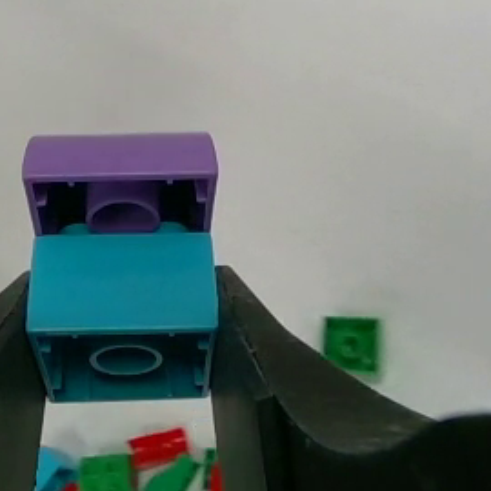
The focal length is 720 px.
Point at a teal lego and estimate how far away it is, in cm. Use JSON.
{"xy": [122, 304], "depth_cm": 12.2}
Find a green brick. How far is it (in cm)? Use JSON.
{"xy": [353, 340], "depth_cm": 40.1}
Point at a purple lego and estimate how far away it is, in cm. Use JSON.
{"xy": [113, 184], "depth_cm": 12.8}
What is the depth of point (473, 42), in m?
0.479
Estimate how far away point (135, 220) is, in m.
0.132
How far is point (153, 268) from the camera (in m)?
0.126
